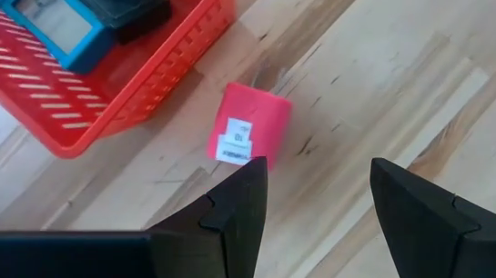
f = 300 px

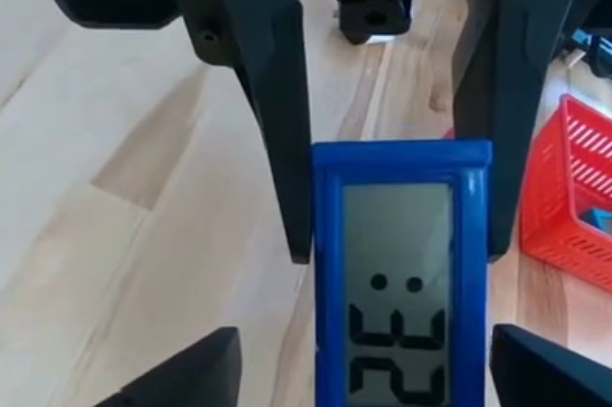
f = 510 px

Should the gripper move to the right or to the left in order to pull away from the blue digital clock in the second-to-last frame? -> Right
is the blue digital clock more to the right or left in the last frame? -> Right
